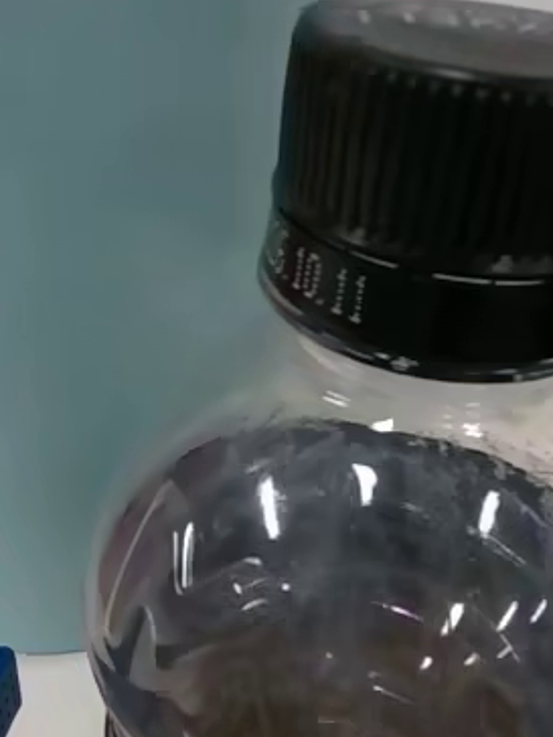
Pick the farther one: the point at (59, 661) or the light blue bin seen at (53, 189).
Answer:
the point at (59, 661)
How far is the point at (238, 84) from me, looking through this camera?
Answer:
6.5 inches
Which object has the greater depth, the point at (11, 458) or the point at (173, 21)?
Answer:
the point at (11, 458)
